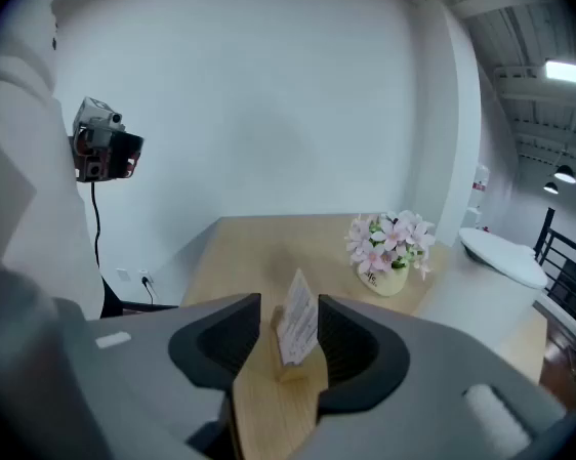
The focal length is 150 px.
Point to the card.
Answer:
(298, 328)

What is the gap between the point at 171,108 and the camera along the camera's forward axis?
467 millimetres

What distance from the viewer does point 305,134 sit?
622 millimetres

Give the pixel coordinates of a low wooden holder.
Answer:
(290, 372)

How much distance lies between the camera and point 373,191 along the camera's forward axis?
799 mm

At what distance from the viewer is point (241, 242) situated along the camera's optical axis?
0.53 metres

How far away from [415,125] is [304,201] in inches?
34.25

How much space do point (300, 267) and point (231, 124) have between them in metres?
0.63

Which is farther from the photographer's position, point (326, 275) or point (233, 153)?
point (233, 153)

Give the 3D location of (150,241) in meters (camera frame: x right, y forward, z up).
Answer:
(-0.768, 0.698, -0.073)

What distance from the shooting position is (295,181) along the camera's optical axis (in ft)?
2.32

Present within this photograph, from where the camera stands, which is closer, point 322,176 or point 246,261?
point 246,261

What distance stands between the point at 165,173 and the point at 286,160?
22.51 inches

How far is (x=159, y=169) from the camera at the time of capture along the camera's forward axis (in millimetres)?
567

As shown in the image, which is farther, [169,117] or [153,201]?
[153,201]

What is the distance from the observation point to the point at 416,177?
826 millimetres

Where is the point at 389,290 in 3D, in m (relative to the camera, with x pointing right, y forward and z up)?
(0.229, 0.303, -0.139)

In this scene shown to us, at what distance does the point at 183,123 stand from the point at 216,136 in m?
0.17

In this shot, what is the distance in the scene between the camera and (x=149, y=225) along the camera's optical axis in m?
0.66
